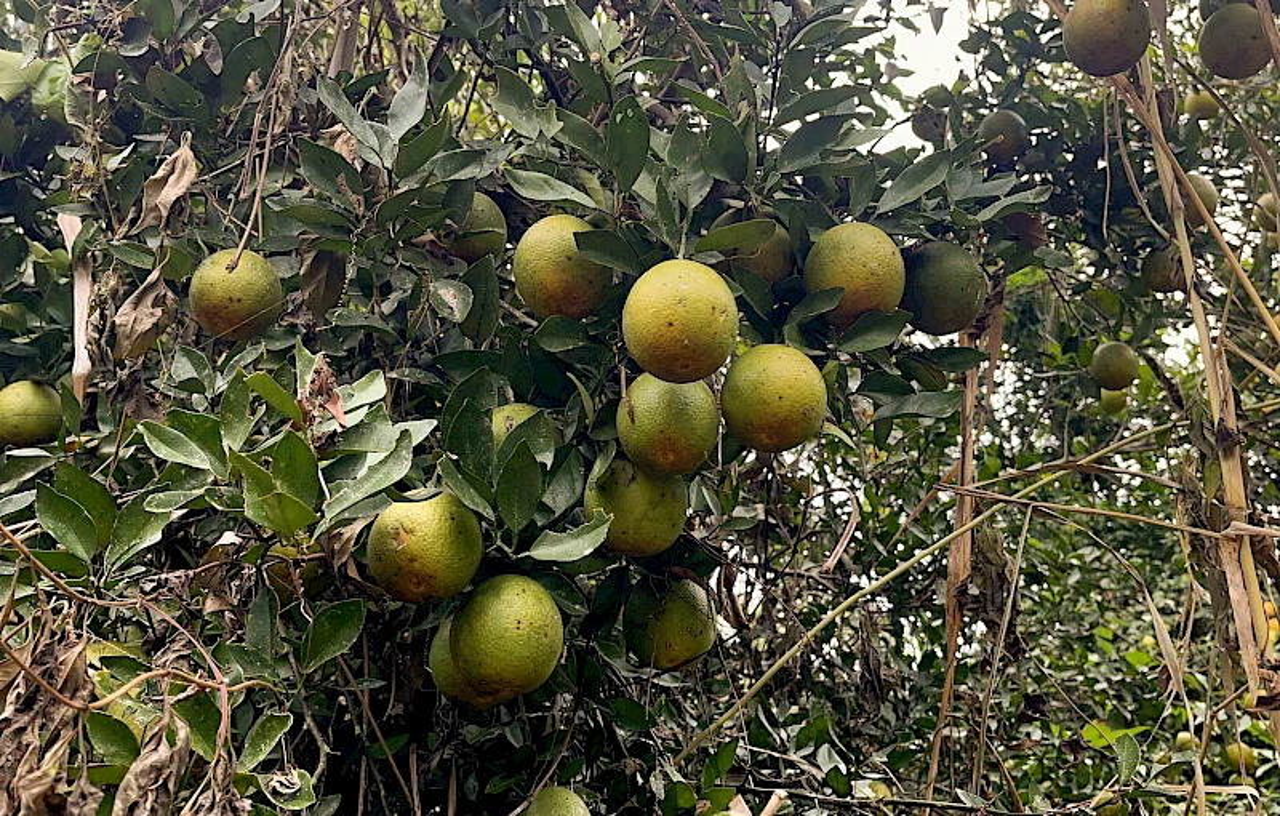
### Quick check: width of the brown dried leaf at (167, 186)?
around 24 millimeters

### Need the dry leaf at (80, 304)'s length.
around 126 millimeters

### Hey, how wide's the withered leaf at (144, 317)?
around 33 millimeters

